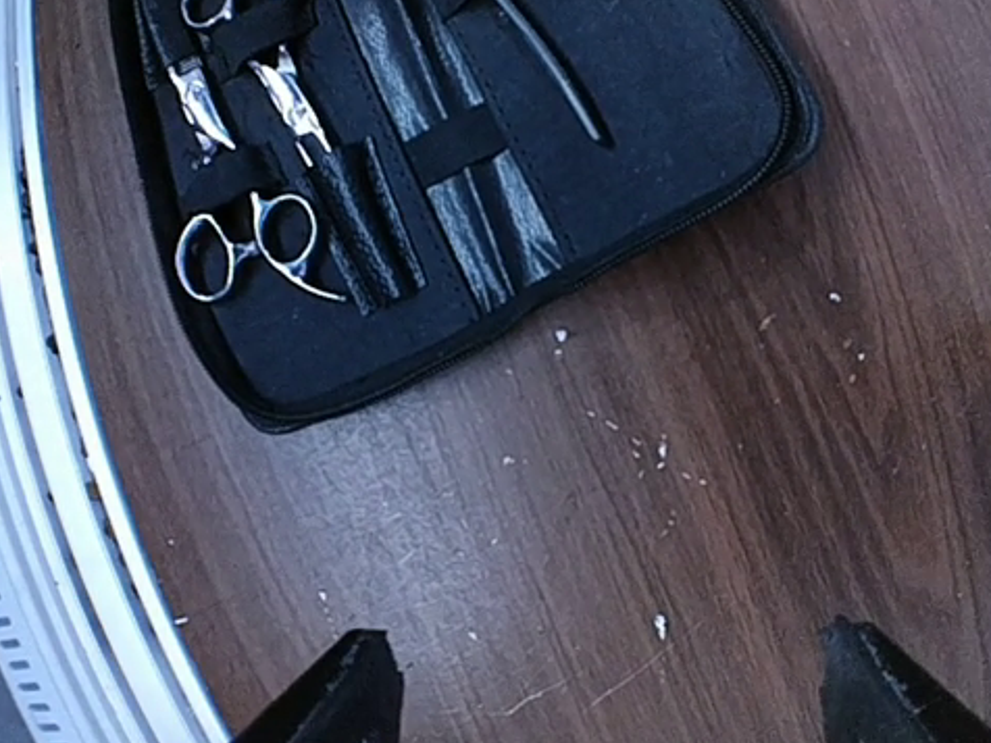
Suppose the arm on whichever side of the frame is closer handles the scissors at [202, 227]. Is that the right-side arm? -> no
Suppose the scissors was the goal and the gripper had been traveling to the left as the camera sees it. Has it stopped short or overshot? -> stopped short
